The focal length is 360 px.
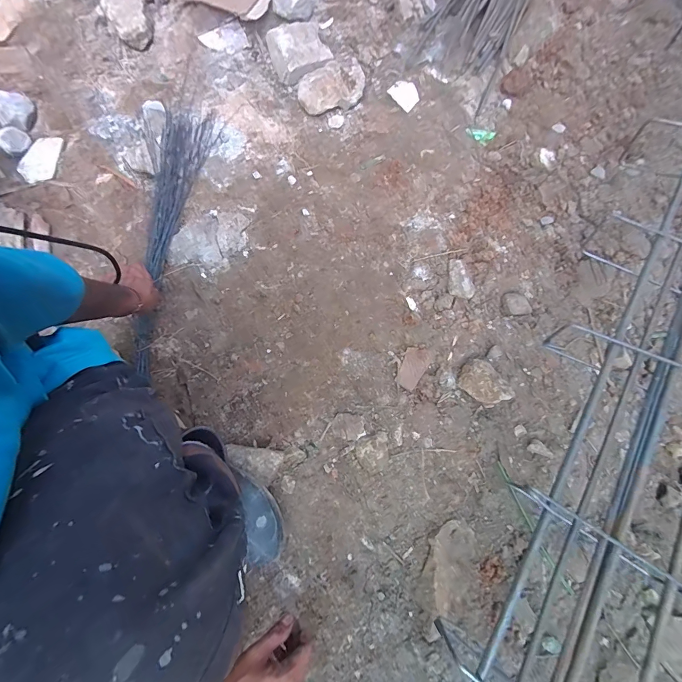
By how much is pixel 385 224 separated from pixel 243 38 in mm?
550

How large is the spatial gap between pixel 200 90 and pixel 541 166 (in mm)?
751

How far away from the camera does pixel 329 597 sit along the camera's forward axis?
0.56m

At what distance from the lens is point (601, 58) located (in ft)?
2.75

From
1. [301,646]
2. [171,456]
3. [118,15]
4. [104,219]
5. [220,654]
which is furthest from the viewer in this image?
[118,15]

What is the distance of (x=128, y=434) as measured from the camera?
24.2 cm

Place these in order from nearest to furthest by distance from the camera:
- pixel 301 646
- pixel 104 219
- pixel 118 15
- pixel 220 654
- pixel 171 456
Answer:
pixel 220 654, pixel 171 456, pixel 301 646, pixel 104 219, pixel 118 15

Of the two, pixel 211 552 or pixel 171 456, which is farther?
pixel 171 456

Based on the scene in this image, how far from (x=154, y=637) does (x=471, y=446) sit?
565 mm

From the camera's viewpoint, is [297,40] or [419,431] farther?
[297,40]

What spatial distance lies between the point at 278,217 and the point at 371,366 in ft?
1.13

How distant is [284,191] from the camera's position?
2.406 ft

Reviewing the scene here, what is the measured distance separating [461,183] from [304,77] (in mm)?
391

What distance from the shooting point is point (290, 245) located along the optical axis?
0.69 m

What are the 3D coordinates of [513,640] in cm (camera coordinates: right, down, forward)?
(26.4, 45.8, 54.4)

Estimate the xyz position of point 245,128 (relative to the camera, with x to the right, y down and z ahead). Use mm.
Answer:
(-199, -444, 748)

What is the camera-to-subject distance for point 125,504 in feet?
0.60

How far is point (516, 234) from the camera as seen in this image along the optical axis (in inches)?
29.05

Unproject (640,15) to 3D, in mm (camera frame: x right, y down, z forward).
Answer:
(746, -811, 885)

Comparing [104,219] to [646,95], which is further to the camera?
[646,95]

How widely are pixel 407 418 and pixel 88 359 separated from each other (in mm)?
465

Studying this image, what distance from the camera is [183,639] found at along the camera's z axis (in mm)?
153

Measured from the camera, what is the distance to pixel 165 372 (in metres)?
0.63
